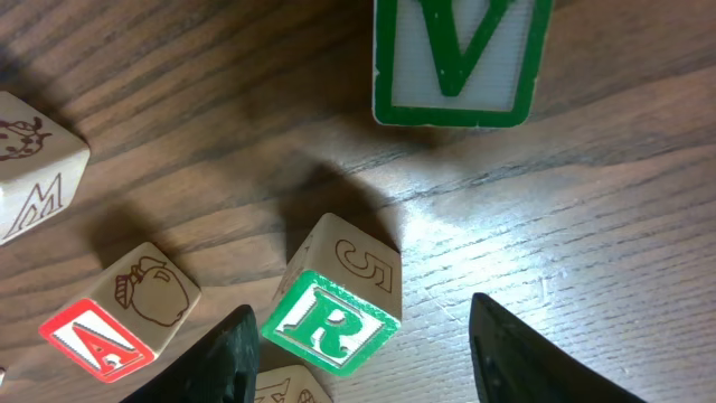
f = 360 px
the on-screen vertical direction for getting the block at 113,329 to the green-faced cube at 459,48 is up
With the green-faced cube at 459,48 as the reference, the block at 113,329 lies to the left in the picture.
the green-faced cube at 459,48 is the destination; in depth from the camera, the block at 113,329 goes closer
